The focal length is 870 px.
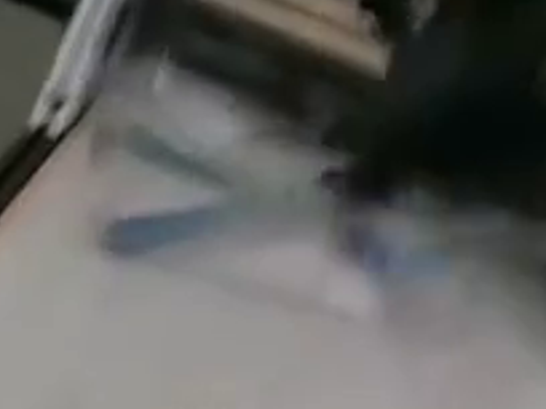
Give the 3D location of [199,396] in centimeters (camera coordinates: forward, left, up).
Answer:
(41.2, 3.4, -9.2)

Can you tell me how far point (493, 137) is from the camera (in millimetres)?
179

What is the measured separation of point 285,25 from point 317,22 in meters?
0.030

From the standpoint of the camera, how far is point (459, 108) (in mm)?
177

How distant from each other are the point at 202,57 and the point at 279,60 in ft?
0.187

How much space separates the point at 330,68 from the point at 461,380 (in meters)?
0.278

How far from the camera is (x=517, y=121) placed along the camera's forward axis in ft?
0.590

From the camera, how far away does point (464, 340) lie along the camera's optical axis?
49.6 centimetres

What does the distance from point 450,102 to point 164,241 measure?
1.072 feet

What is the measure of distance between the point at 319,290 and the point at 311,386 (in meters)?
0.071

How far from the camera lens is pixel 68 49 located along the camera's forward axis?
0.553 m

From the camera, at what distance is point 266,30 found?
0.670 meters

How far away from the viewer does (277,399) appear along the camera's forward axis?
1.391 feet

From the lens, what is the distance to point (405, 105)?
0.177 metres

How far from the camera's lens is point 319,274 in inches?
19.76

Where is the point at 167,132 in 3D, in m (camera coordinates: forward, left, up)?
(0.562, 0.065, 0.044)

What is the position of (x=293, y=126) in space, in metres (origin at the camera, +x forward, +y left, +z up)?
(0.609, -0.015, 0.051)
